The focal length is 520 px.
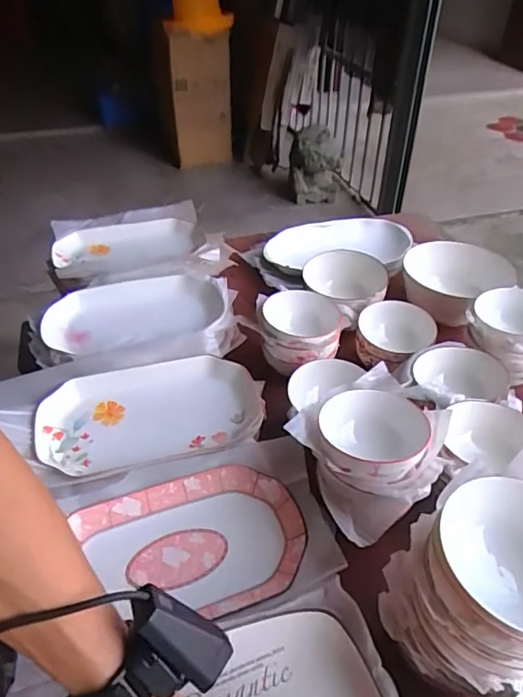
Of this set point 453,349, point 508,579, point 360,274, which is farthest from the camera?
point 360,274

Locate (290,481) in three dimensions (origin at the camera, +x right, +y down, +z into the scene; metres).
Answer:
(0.036, 0.163, 0.638)

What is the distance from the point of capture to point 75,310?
89.0 cm

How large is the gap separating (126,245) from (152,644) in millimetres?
920

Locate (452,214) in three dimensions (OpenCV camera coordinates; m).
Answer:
(0.940, -0.660, 2.548)

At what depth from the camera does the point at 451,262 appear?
1052 millimetres

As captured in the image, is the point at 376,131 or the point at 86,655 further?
the point at 376,131

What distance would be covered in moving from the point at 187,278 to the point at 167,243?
0.220 m

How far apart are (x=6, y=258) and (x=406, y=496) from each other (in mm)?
2083

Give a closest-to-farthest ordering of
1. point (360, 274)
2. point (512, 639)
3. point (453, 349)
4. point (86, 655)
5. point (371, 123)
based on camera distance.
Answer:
point (86, 655) < point (512, 639) < point (453, 349) < point (360, 274) < point (371, 123)

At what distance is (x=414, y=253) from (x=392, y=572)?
0.751m

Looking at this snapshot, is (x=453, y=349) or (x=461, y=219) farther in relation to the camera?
(x=461, y=219)

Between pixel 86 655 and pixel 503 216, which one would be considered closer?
pixel 86 655

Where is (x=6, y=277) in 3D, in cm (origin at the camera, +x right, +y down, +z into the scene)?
(-100.5, -28.1, 203.5)

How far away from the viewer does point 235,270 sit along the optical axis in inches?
42.97

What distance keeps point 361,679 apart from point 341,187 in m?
2.558

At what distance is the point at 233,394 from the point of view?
0.763m

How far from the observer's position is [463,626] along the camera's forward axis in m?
0.391

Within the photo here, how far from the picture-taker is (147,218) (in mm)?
1104

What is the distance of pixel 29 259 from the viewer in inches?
84.78

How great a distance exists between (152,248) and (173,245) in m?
0.045

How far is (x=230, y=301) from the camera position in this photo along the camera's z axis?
91.6 cm

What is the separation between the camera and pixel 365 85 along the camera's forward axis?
2.469 m
